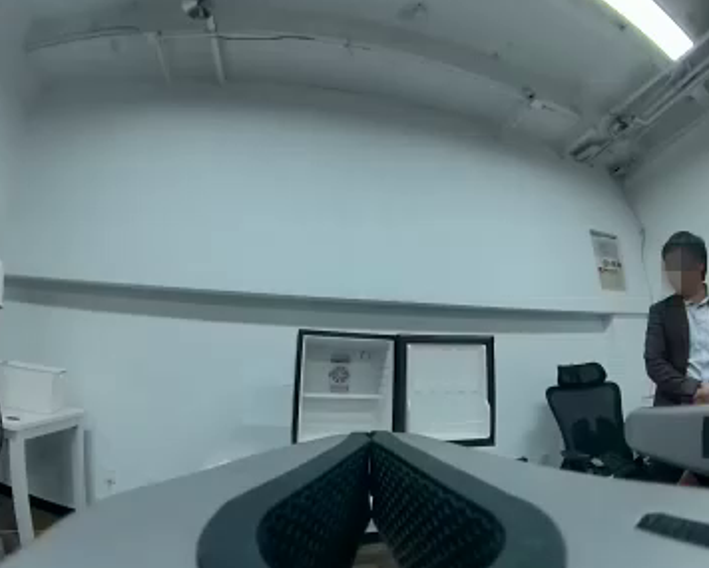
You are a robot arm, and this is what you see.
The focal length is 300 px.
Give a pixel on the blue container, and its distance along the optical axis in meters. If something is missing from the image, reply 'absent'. absent
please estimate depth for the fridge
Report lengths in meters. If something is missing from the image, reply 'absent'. Approx. 1.2 m.
